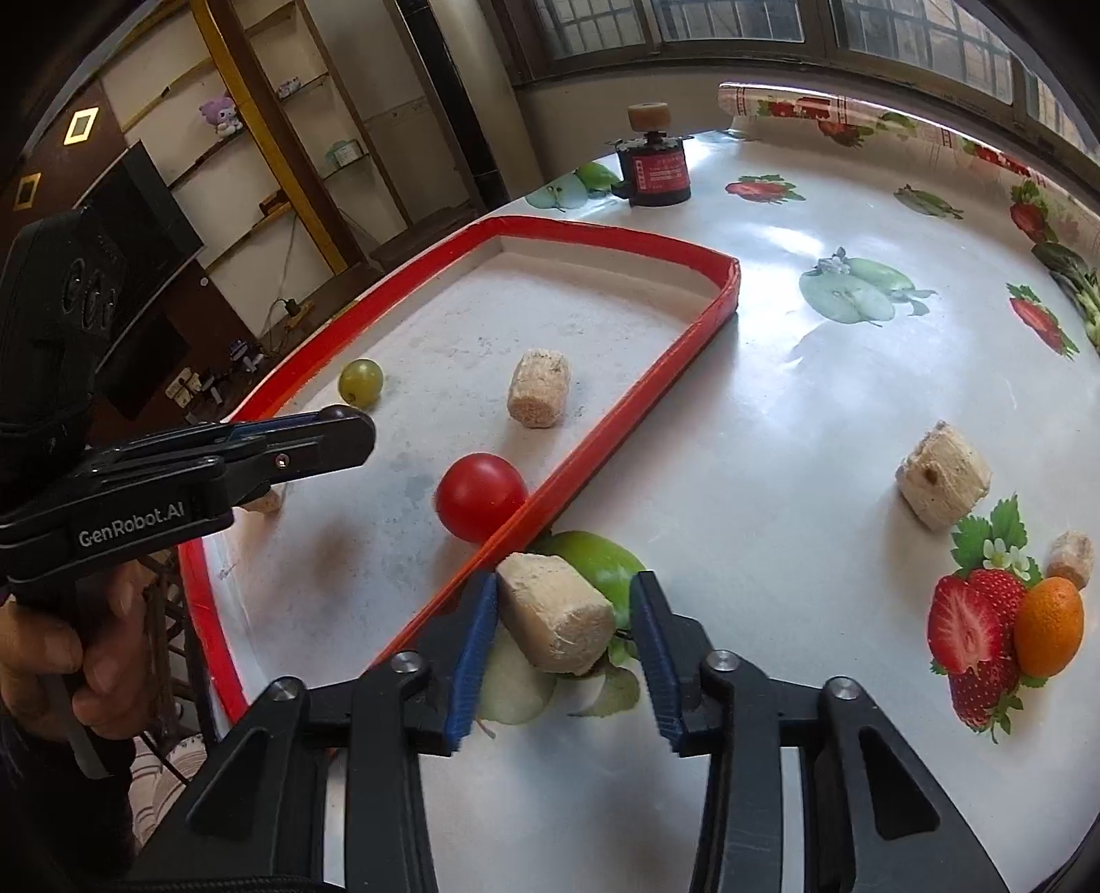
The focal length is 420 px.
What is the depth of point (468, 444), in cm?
18.5
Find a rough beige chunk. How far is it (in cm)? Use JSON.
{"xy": [559, 622], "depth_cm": 10.4}
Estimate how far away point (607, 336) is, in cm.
20.3
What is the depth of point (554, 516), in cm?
15.8
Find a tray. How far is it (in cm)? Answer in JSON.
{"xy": [307, 593], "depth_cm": 16.0}
